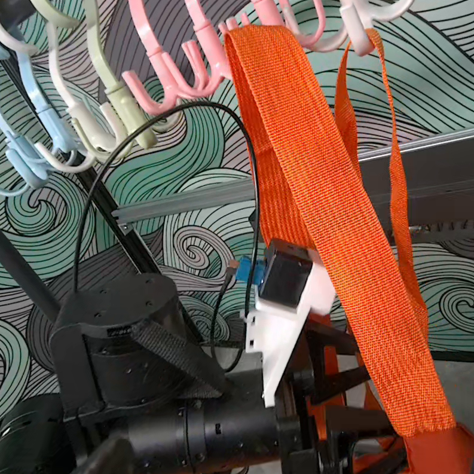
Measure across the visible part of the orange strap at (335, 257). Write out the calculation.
Real size ≈ 21.6 cm
Opposite edges: (235, 30), (413, 434)
Size in pixels = √((413 - 235)² + (434 - 30)²) = 441 px
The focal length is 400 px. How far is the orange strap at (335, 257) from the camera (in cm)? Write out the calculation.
Depth = focal length × real size / size in pixels = 400 × 21.6 / 441 = 19.6 cm
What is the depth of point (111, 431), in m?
0.253
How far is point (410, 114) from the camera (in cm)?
57.2
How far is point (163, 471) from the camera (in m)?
0.256
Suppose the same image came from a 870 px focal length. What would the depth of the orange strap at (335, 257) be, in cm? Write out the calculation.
Depth = focal length × real size / size in pixels = 870 × 21.6 / 441 = 42.6 cm
